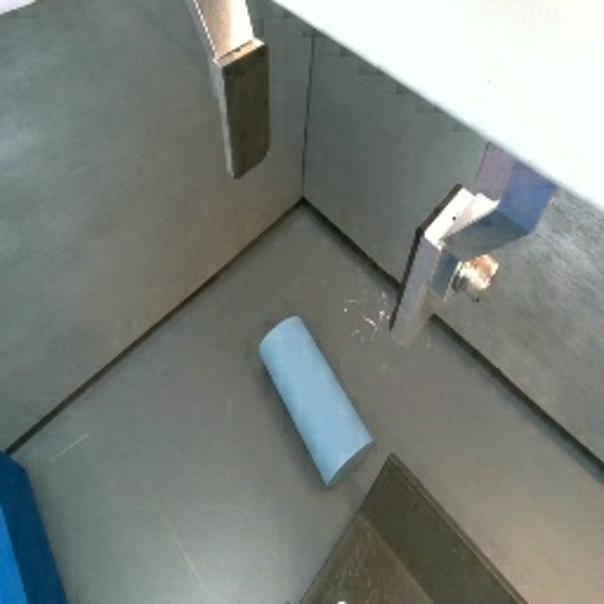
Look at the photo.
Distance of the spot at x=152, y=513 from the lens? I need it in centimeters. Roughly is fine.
26 cm
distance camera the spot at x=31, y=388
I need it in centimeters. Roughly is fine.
29 cm
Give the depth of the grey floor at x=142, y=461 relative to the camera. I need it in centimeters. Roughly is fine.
28 cm
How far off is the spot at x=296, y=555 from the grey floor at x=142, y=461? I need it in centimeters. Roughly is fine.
13 cm
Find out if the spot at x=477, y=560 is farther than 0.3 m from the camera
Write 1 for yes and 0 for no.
0
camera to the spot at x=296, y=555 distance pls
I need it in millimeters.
253 mm
